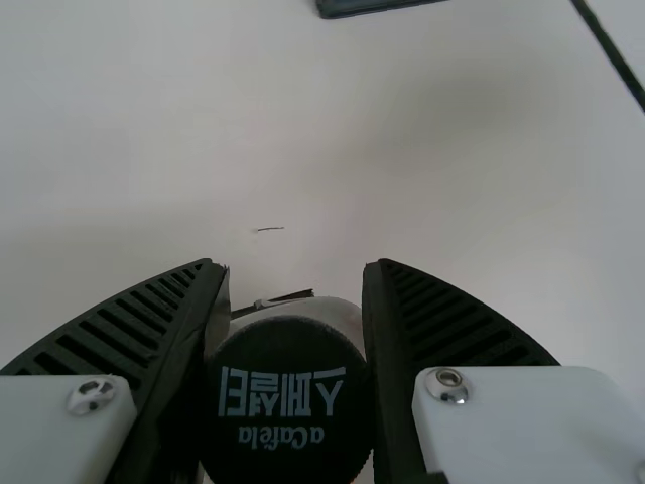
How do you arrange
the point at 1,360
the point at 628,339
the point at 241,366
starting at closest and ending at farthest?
the point at 241,366
the point at 1,360
the point at 628,339

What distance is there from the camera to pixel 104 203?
1.011 feet

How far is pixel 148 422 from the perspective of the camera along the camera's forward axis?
68 millimetres

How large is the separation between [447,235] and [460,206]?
0.100 ft

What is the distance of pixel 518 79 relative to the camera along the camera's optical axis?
1.290ft

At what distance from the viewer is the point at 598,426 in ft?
0.20

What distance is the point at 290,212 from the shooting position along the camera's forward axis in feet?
1.06

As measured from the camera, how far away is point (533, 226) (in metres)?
0.34

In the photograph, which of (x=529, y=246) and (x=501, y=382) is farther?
(x=529, y=246)

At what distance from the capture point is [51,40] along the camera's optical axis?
348mm

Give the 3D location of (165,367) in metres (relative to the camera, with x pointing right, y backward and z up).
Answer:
(-0.032, -0.080, -0.027)

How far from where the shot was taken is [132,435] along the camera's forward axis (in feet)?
0.22

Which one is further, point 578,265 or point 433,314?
point 578,265

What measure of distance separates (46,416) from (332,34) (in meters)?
0.40

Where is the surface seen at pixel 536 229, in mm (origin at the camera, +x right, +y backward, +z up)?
(188, -343, 6)

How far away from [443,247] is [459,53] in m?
0.21

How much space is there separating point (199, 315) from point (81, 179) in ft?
0.91

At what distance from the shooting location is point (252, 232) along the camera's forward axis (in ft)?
1.03

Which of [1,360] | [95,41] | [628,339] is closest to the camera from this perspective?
[1,360]

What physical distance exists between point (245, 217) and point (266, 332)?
0.774 feet

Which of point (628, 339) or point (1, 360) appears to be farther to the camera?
point (628, 339)

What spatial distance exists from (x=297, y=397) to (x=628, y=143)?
447 millimetres

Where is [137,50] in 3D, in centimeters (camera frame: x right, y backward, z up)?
(-16.8, -35.4, 16.8)
